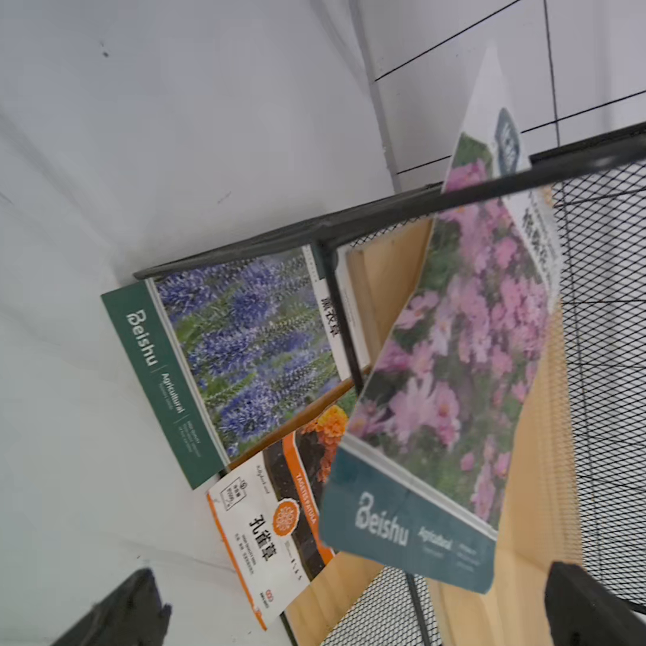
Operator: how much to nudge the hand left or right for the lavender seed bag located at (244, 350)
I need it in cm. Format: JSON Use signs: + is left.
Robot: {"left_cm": 6.4}
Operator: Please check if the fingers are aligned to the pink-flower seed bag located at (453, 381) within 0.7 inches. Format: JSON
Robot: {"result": false}
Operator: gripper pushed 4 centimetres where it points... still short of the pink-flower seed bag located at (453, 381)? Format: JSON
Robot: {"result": true}
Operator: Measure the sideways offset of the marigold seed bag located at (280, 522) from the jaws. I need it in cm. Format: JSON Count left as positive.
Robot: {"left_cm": 4.2}
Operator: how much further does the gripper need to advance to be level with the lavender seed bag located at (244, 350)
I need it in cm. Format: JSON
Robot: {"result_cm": 18.3}
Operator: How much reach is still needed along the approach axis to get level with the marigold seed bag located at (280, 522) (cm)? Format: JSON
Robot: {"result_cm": 14.8}
